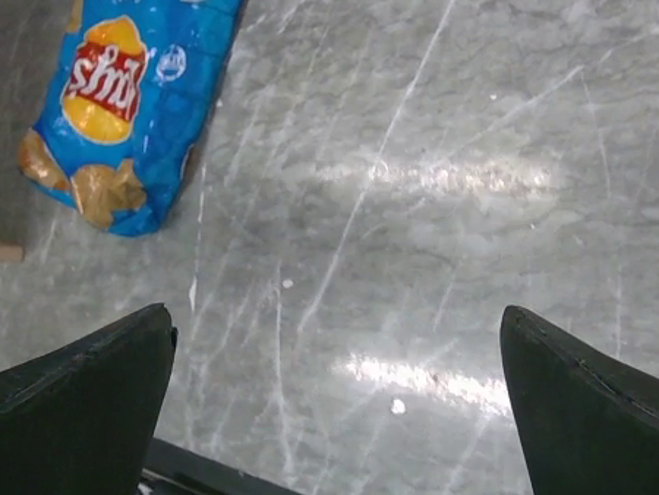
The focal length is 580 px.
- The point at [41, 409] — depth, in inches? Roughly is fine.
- Approximately 4 in.
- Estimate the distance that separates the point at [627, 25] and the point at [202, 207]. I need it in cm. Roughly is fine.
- Approximately 29 cm.
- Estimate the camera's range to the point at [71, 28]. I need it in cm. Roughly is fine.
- Approximately 48 cm.
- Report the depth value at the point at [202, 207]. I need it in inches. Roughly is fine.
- Approximately 17 in.
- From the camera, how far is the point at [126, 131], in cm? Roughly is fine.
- Approximately 44 cm.
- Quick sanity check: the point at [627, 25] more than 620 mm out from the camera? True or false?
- False.
